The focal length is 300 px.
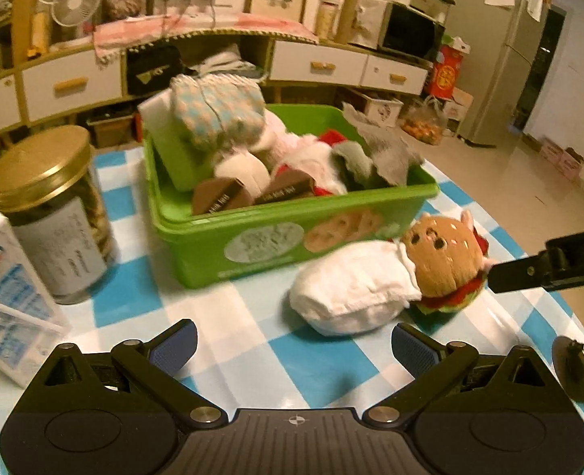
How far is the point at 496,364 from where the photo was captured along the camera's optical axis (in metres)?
0.075

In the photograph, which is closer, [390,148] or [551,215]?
[390,148]

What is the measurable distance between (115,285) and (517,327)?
368 millimetres

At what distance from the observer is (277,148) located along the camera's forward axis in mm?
306

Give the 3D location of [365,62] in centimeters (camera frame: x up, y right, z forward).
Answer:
(81.8, 33.4, 121.0)

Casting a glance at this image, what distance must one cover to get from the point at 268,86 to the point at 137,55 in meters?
0.532

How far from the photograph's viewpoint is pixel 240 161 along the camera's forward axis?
25.3cm

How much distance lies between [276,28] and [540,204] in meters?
1.698

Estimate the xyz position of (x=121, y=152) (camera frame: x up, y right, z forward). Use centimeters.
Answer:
(11.6, -22.8, 34.8)

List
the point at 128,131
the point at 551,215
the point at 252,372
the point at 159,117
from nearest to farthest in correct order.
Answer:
the point at 252,372
the point at 159,117
the point at 128,131
the point at 551,215

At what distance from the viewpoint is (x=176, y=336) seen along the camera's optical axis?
11.1 centimetres

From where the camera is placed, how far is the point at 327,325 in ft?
0.598

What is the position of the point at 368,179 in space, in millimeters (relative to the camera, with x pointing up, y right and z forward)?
(50, 65, 249)

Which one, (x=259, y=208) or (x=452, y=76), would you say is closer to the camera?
(x=259, y=208)

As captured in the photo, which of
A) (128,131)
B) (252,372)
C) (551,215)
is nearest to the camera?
(252,372)

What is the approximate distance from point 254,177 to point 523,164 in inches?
100.58

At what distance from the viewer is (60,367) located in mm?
67

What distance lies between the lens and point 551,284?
113mm

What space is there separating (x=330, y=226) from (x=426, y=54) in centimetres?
158.2

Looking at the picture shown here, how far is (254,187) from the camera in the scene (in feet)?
0.826

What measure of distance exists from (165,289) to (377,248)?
15.8cm

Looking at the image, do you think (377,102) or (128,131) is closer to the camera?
(128,131)

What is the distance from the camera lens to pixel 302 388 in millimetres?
170
